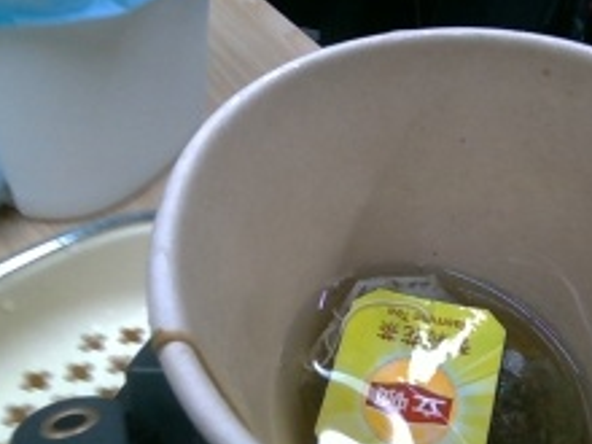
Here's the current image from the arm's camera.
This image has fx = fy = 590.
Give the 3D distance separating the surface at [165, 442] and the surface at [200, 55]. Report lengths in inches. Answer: 14.2
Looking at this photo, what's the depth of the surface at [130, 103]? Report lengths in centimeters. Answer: 34.5
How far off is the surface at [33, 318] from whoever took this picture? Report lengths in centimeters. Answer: 18.3
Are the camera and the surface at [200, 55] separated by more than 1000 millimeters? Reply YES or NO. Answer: NO.
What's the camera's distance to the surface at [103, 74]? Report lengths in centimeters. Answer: 31.8
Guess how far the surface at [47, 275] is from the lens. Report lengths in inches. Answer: 7.1
